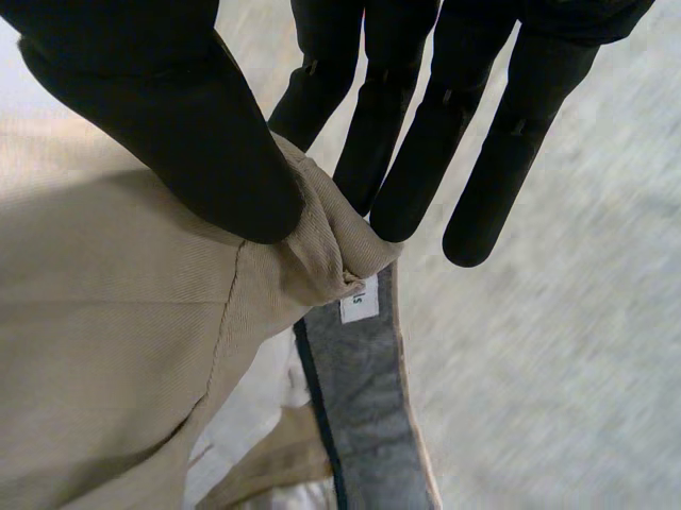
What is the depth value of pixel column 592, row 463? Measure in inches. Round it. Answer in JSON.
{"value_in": 20}
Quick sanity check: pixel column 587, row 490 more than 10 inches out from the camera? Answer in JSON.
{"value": true}
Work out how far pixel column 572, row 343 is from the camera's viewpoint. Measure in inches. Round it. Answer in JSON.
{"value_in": 20}
